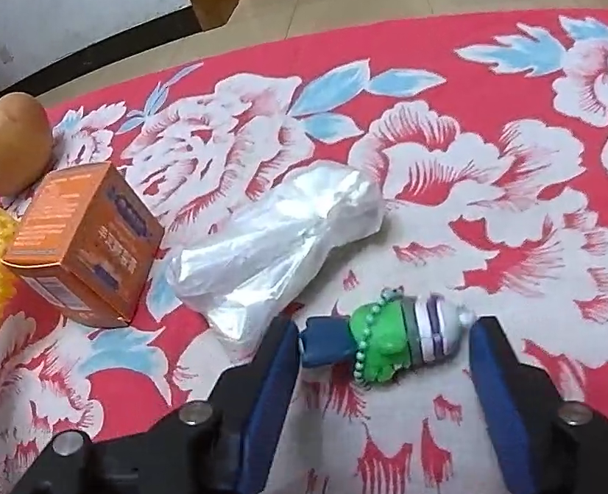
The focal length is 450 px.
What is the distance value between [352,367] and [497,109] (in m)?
0.126

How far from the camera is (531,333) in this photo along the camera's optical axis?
0.120 metres

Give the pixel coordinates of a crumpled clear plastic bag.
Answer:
(277, 254)

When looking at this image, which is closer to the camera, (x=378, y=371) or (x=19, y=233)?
(x=378, y=371)

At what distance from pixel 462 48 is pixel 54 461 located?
0.241 metres

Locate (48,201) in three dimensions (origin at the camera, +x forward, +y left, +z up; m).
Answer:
(0.163, 0.106, 0.016)

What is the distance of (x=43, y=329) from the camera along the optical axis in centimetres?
18.8

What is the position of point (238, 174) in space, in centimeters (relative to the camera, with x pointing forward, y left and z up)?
(20.2, 3.0, 3.2)

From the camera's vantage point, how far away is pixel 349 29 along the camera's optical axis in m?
0.253

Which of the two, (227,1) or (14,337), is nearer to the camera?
(14,337)

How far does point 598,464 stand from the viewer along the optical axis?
5.8 cm

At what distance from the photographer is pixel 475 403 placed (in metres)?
0.115

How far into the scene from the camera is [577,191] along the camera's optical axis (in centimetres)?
14.1

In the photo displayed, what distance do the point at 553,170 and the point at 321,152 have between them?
0.097m

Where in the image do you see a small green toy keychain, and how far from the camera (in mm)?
[387, 336], 114 mm

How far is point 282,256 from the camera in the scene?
13.8 cm

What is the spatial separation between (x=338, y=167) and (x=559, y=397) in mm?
97

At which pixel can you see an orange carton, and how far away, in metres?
(85,247), 0.152 metres

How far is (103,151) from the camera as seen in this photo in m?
0.260

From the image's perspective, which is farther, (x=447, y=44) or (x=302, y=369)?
(x=447, y=44)
